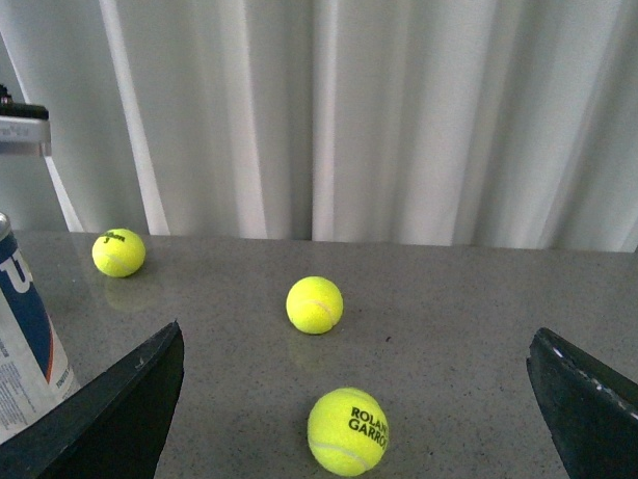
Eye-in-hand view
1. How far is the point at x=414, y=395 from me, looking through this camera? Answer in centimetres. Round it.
Roughly 43 centimetres from the viewpoint.
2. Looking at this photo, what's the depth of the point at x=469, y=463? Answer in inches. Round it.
Roughly 14 inches.
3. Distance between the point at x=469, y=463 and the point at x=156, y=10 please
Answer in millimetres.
632 millimetres or so.
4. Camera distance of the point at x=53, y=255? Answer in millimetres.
653 millimetres or so.
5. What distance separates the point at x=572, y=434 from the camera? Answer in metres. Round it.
Maybe 0.08 metres.
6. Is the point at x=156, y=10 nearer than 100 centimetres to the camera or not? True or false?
True.
